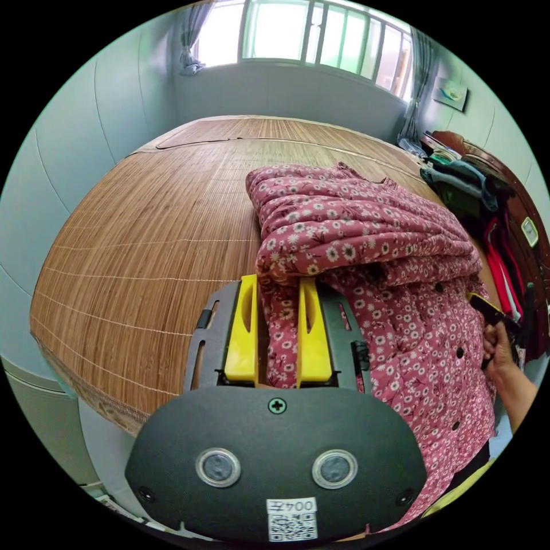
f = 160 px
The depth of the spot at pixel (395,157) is 28.8 inches.
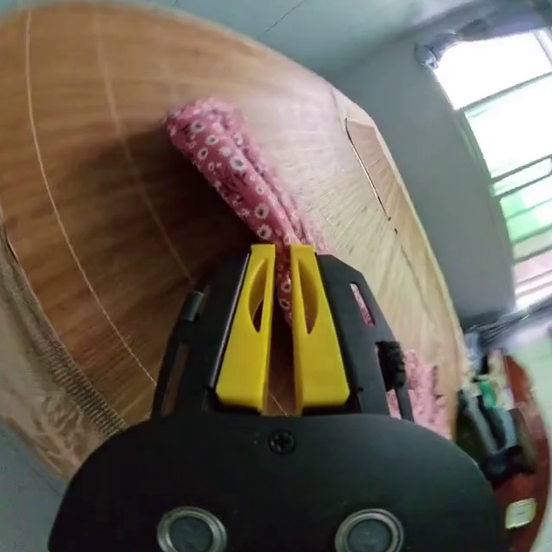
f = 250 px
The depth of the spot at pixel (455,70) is 55.1 inches.
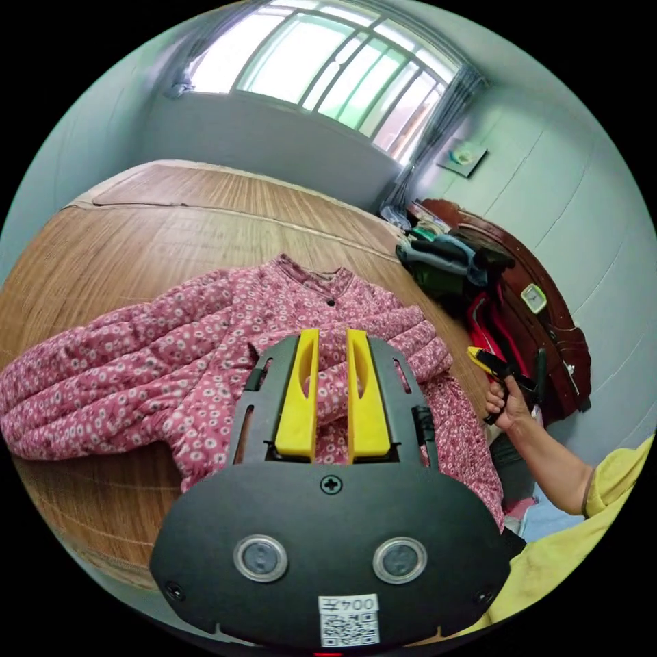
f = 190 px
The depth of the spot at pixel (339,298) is 18.3 inches.
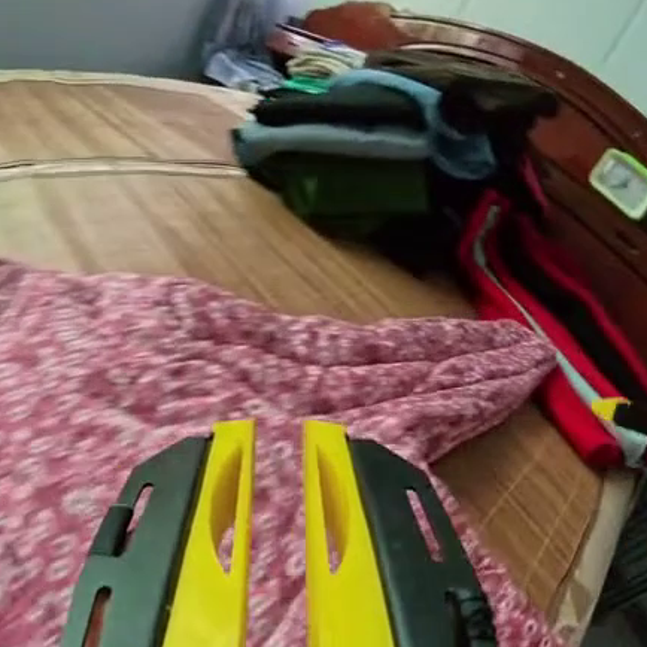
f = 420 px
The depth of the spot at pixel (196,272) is 19.9 inches.
